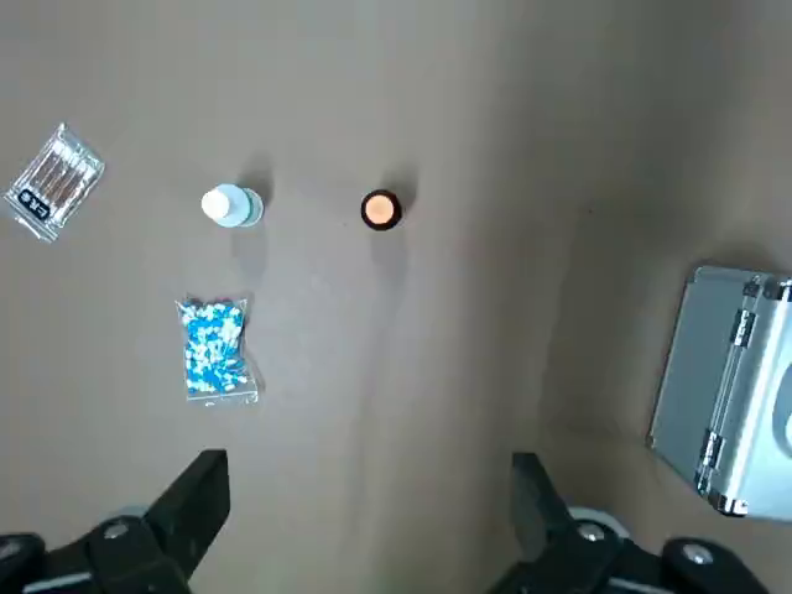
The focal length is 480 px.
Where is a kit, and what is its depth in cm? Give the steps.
Location: (730, 391)
Opposite edges: (718, 266), (718, 511)
Size in the image = 511 - 266 = 245 px
Real size ≈ 26.5 cm
Depth = focal length × real size / size in the image = 480 × 26.5 / 245 = 51.9 cm
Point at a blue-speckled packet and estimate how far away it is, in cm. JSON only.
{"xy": [217, 348], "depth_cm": 60.9}
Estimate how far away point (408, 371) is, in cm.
62.0
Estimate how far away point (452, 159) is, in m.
0.58
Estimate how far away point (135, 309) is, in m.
0.61
